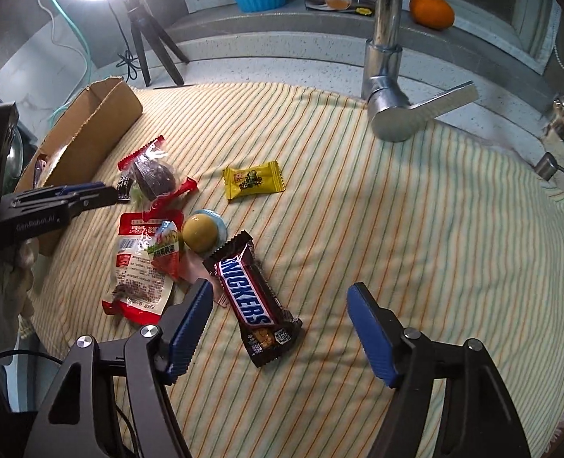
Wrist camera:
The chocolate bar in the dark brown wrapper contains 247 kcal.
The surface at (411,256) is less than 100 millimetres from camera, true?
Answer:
Nope
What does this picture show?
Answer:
A black robot gripper is over a striped cloth holding a few wrapped snacks and other small items, with a metal faucet and an open cardboard box nearby.
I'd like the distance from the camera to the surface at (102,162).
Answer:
About 245 millimetres
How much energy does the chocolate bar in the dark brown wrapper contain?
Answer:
247 kcal
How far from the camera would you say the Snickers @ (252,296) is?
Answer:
About 144 millimetres
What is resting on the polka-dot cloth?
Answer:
The cloth has stripes, not polka dots, and several small packaged items are resting on it.
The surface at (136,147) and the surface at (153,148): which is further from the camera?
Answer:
The surface at (136,147)
